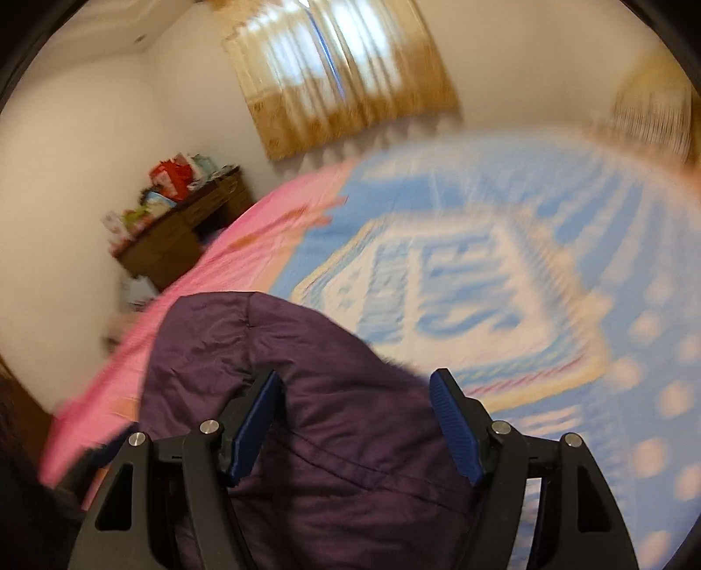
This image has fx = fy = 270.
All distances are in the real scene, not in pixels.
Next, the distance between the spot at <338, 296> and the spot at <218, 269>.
It comes to 315 mm.

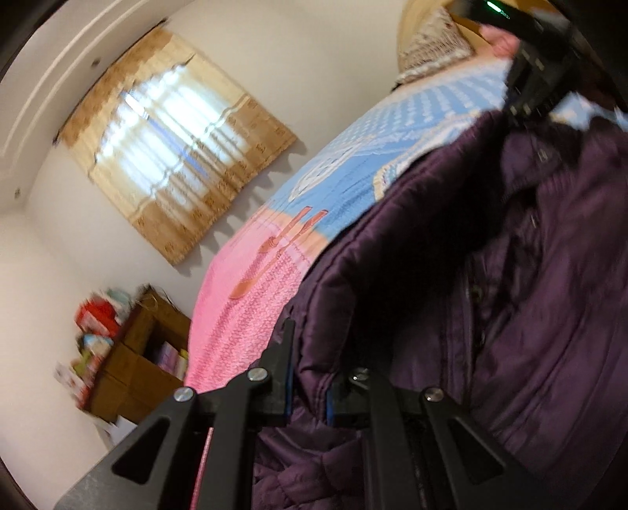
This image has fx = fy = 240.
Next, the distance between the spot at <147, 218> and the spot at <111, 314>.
It comes to 808 mm.

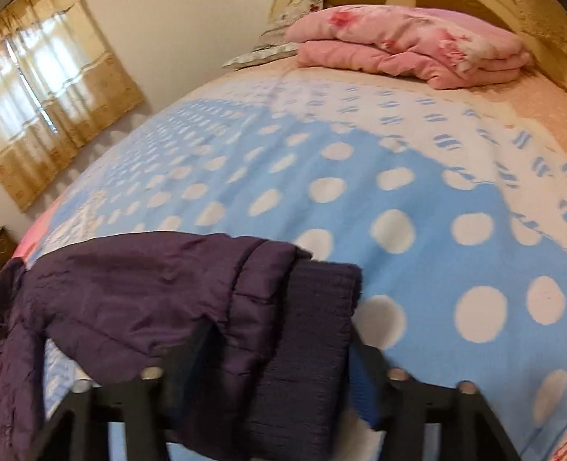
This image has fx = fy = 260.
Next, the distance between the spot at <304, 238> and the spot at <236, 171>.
It comes to 134 mm.

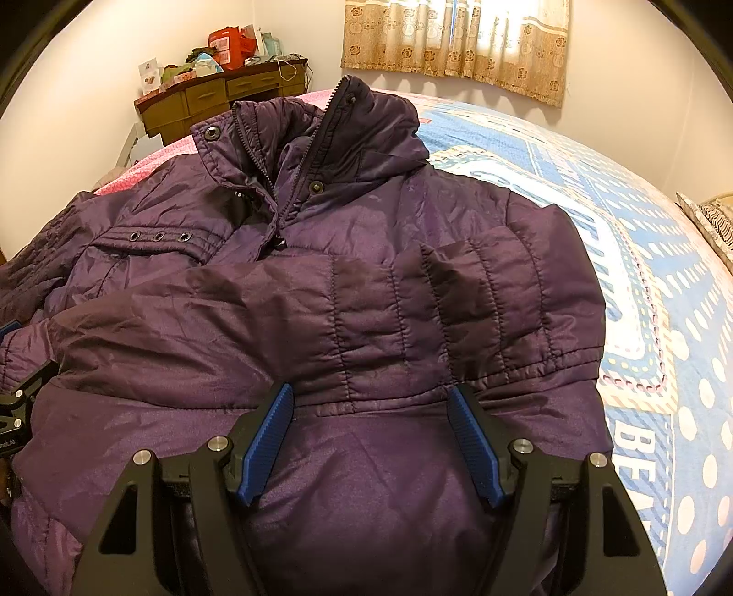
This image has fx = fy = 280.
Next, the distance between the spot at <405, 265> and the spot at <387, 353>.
It comes to 31 mm.

